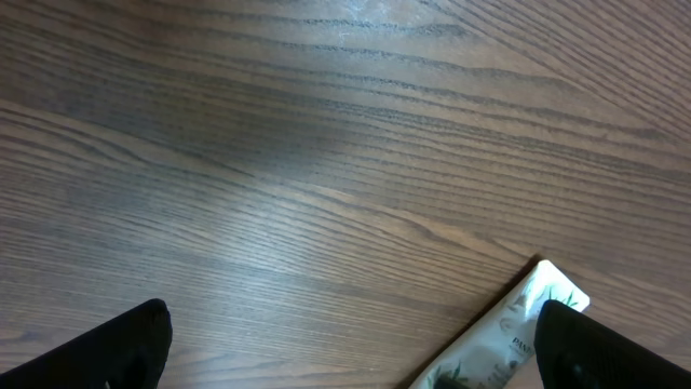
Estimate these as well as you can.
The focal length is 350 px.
From where the picture was taken, pixel <595, 59> is about 22 centimetres away.
Pixel <288, 109> is at a depth of 20 centimetres.
The z-distance from the camera to pixel <71, 32> is 17 centimetres.
Looking through the camera, pixel <468, 297> is about 30 centimetres away.
The camera sees pixel <44, 102> at a depth of 18 centimetres.
